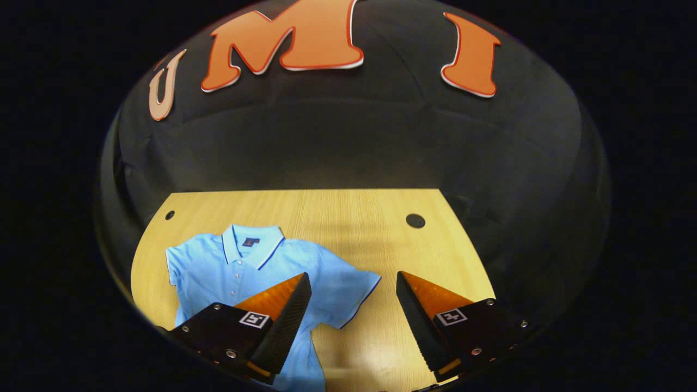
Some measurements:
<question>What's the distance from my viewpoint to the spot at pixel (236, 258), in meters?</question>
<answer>0.299 meters.</answer>
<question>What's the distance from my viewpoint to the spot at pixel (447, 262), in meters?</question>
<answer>0.312 meters.</answer>
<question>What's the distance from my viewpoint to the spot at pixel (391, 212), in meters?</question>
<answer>0.435 meters.</answer>
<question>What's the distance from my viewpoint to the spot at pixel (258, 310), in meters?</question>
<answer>0.076 meters.</answer>
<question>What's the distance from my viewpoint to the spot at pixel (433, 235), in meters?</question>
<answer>0.374 meters.</answer>
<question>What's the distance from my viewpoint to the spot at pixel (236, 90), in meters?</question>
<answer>0.225 meters.</answer>
